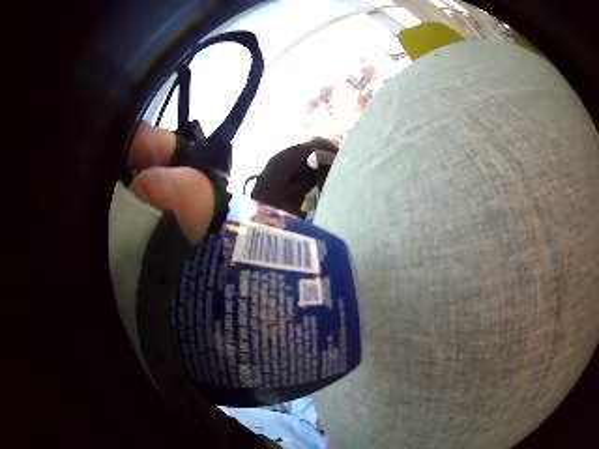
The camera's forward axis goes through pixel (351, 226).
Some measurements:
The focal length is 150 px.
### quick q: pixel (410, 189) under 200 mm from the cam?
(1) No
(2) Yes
(2)

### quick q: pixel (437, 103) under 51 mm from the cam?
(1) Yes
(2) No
(2)

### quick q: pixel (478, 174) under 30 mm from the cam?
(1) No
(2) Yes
(1)

